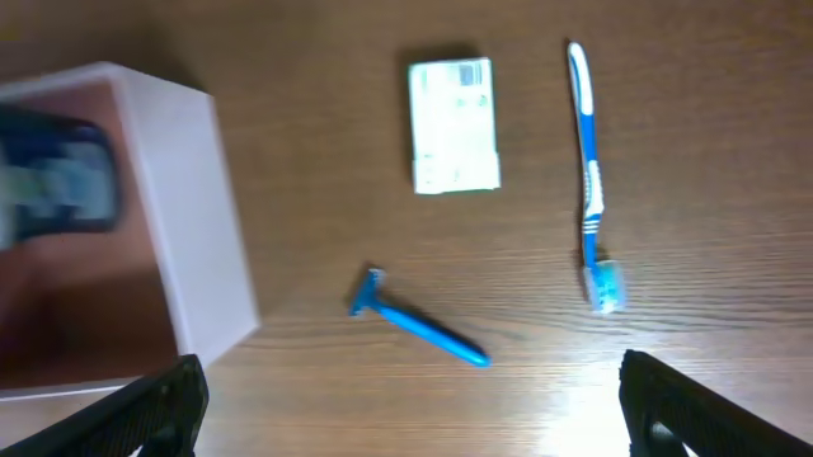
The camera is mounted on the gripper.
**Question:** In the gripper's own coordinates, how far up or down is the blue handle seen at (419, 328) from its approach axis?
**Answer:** down: 128 mm

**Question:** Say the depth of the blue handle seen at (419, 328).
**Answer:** 311 mm

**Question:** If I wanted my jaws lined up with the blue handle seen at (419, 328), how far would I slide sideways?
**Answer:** right: 12 mm

